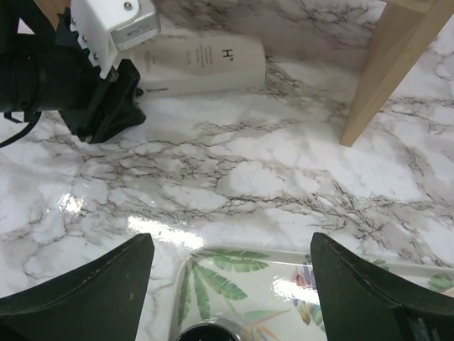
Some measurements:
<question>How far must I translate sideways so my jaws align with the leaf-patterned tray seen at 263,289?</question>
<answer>right 2.7 cm</answer>
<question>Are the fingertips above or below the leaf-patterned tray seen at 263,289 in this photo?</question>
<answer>above</answer>
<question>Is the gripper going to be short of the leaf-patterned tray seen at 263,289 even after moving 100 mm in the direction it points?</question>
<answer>no</answer>
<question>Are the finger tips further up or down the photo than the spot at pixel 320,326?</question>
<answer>up</answer>
